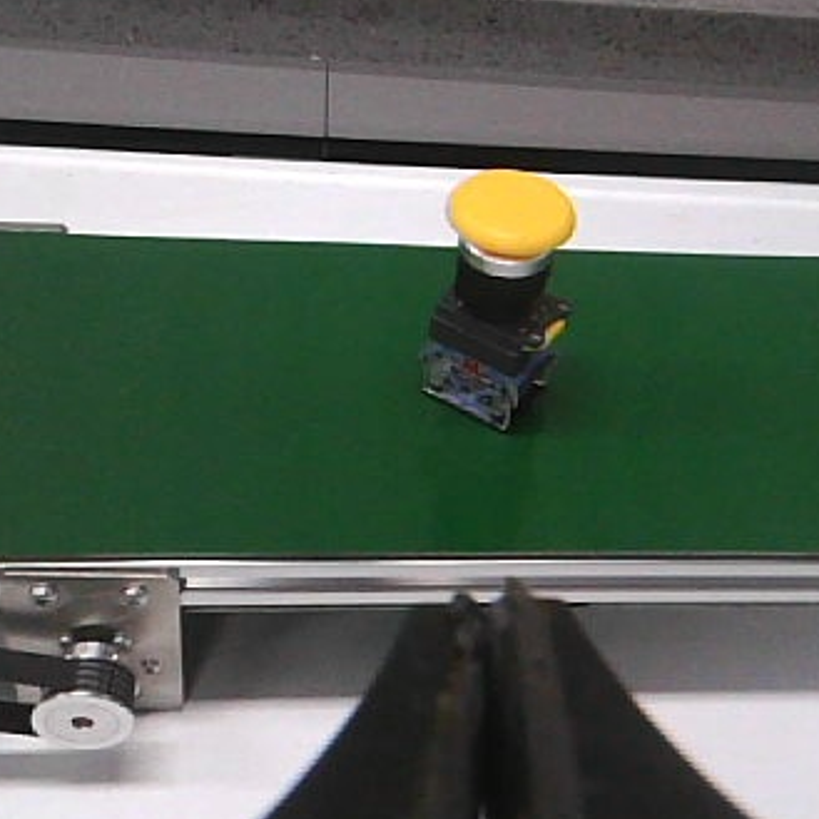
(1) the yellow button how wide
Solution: 0.036 metres.
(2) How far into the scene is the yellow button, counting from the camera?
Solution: 0.349 metres.
